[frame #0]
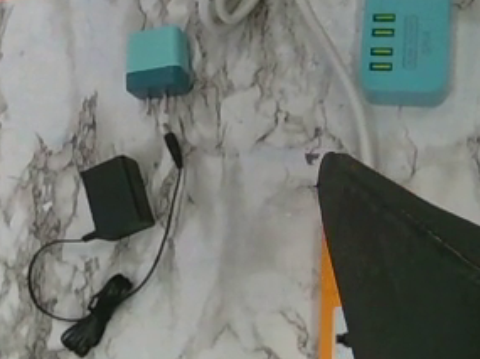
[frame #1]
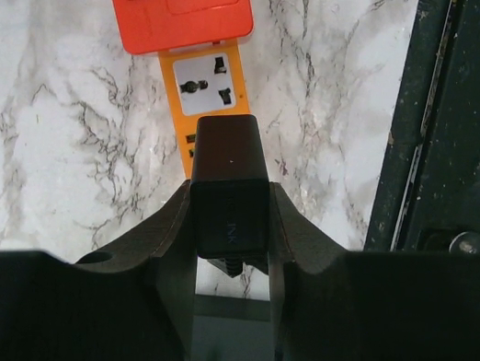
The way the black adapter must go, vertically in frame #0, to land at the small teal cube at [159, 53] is up.
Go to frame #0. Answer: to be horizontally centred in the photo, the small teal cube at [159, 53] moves right.
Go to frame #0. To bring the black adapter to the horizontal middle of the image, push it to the right.
